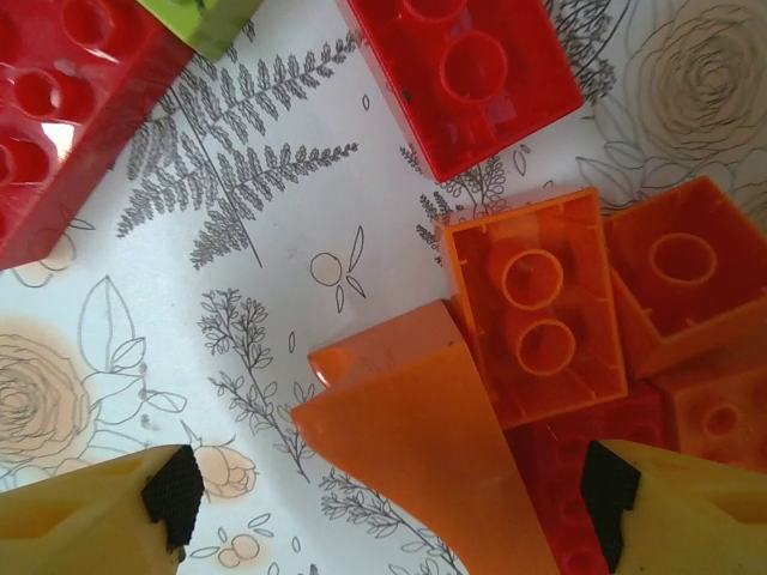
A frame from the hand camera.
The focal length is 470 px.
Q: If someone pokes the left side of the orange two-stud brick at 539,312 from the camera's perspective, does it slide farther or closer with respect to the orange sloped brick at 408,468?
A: farther
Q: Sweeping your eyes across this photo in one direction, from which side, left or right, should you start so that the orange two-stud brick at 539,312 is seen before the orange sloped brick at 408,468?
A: right
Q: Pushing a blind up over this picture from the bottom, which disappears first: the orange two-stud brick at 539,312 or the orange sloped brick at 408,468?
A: the orange sloped brick
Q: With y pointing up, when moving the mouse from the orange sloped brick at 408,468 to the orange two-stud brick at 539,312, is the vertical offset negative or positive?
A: positive
